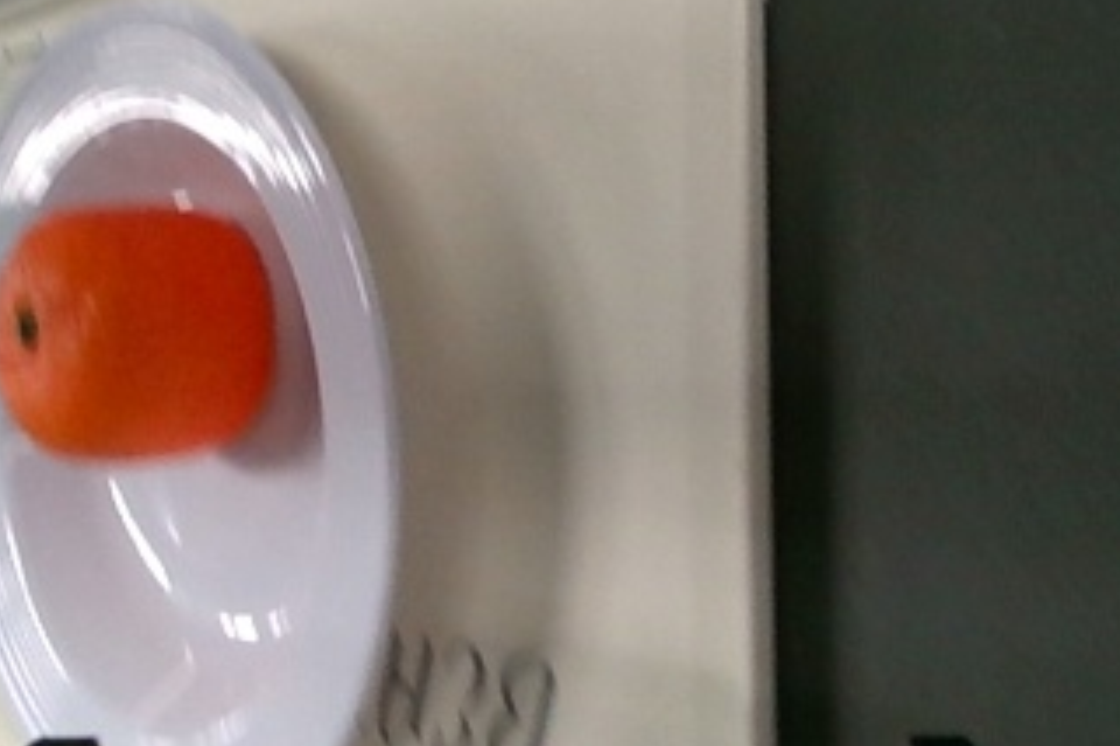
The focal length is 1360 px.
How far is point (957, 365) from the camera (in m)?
0.235
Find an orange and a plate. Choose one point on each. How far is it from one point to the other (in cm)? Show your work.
Orange: at (131, 316), depth ≈ 32.6 cm
Plate: at (173, 607), depth ≈ 40.0 cm
Gap across the image ≈ 8.7 cm
Depth gap = 40.0 − 32.6 = 7.4 cm
Distance = √(gap across the image² + depth gap²) = √(8.7² + 7.4²) = 11.4 cm
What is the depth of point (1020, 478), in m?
0.227
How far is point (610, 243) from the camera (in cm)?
28.4
